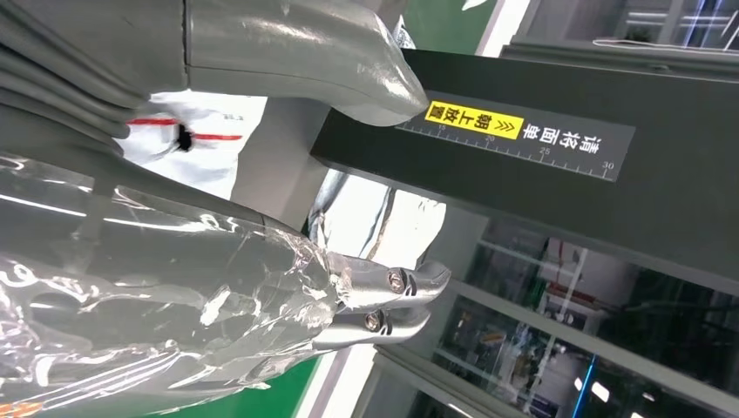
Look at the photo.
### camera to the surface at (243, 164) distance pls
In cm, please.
36.1cm

